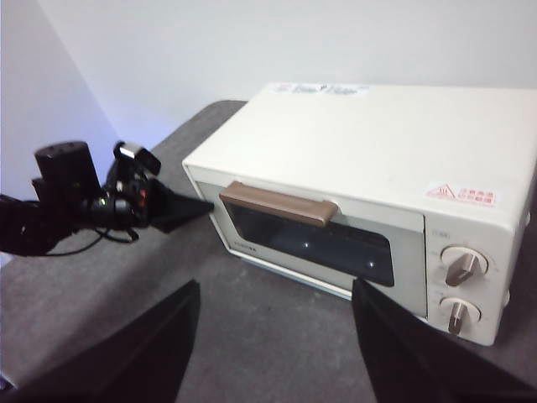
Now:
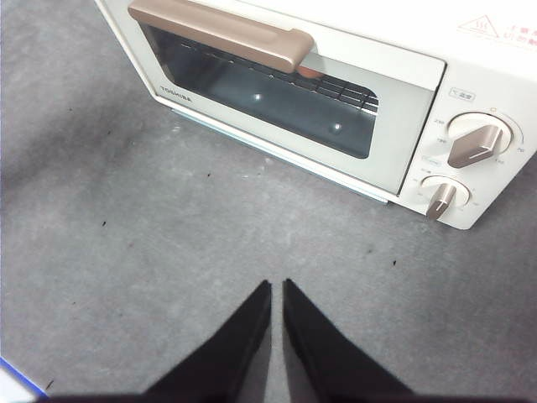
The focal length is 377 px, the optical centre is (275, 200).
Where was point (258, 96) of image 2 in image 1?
[306, 245]
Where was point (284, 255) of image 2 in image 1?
[335, 377]
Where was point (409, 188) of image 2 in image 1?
[432, 310]
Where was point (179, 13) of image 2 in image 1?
[251, 195]
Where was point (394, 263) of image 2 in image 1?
hidden
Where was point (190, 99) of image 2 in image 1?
[255, 250]
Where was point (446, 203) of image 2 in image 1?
[459, 319]
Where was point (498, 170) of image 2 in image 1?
[489, 288]
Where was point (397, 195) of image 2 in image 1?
[425, 317]
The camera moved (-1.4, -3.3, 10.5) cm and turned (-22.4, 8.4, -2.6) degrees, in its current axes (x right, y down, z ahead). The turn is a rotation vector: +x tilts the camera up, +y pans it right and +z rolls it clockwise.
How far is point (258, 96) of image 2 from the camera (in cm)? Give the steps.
In image 1: (306, 245)
Lens distortion: small
With the camera's turn undone = (306, 245) rotated by (22.4, -8.4, 2.6) degrees = (251, 95)
Shift in x = 251 - 258 = -7 px, too small to triangulate
Estimated depth: about 43.0 cm
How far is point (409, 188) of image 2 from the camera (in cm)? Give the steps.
In image 1: (432, 310)
Lens distortion: small
With the camera's turn undone = (432, 310) rotated by (22.4, -8.4, 2.6) degrees = (364, 163)
Shift in x = 364 - 409 = -45 px
Pixels from centre = 364 - 275 = 89 px
Depth = (focal length * move right - pixels from centre * move ahead) / shift = (377 * (-1.4) - 89 * 10.5) / (-45) = (-527.8 - 934.5) / (-45) = -1462.3 / (-45) = 32.5 cm
